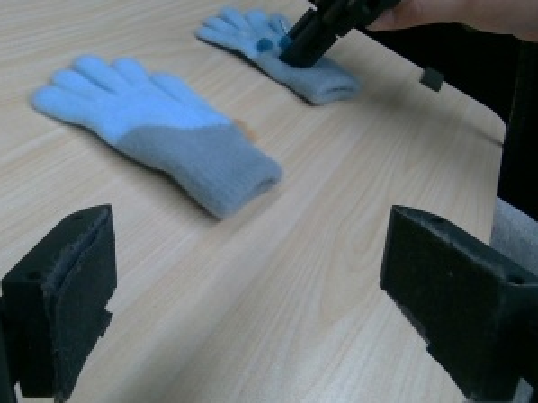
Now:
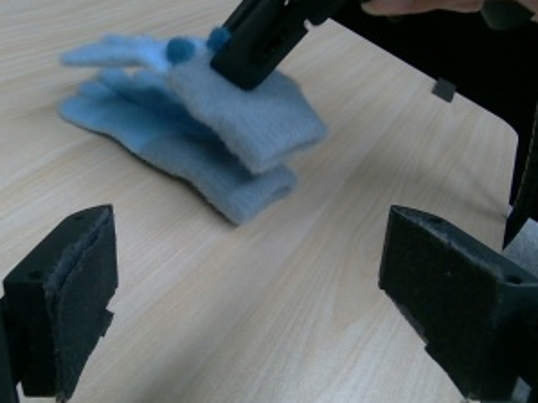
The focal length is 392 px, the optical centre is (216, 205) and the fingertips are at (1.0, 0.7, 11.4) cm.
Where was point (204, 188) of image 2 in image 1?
[184, 181]
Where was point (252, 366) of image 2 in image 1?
[235, 366]
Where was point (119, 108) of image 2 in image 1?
[96, 99]
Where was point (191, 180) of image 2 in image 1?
[171, 173]
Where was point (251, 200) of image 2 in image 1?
[233, 193]
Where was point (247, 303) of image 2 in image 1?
[230, 300]
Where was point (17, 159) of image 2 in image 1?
out of view
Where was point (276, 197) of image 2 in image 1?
[260, 189]
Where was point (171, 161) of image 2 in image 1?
[150, 153]
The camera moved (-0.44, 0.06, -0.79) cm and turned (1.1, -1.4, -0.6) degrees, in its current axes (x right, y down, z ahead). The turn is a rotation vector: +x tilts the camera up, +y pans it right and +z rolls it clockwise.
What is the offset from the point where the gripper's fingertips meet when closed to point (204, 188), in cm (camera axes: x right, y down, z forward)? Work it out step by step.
Match in image 1: (184, 181)
Lens distortion: small
Without the rotation = (184, 181) rotated by (-1.1, 1.4, 0.6) degrees = (194, 188)
Parallax in x = 194 − 204 = -10 px
Pixels from centre = 194 − 216 = -22 px
Depth = (focal length × move right − pixels from centre × move ahead) / parallax = (392 × (-0.44) − (-22) × (-0.79)) / (-10) = (-172.48 − 17.38) / (-10) = -189.86 / (-10) = 19.0 cm
Right of the camera = (x − centre x) × depth / focal length = (204 − 216) × 19.0 / 392 = -0.6 cm
Down from the camera = (y − centre y) × depth / focal length = (188 − 205) × 19.0 / 392 = -0.8 cm
Offset = (right, down, depth) − fingertips = (-0.6, -0.8, 19.0) − (1.0, 0.7, 11.4) = (-1.6, -1.5, 7.6) cm
Between the fingers? no
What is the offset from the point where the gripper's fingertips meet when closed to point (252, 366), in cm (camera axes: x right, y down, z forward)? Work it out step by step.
Match in image 1: (235, 366)
Lens distortion: small
Without the rotation = (235, 366) rotated by (-1.1, 1.4, 0.6) degrees = (243, 375)
Parallax in x = 243 − 252 = -9 px, too small to triangulate
Depth by eye ≈ 15.3 cm
Right of the camera = (x − centre x) × depth / focal length = (252 − 216) × 15.3 / 392 = 1.4 cm
Down from the camera = (y − centre y) × depth / focal length = (366 − 205) × 15.3 / 392 = 6.3 cm
Offset = (right, down, depth) − fingertips = (1.4, 6.3, 15.3) − (1.0, 0.7, 11.4) = (0.4, 5.6, 3.9) cm
Between the fingers? no
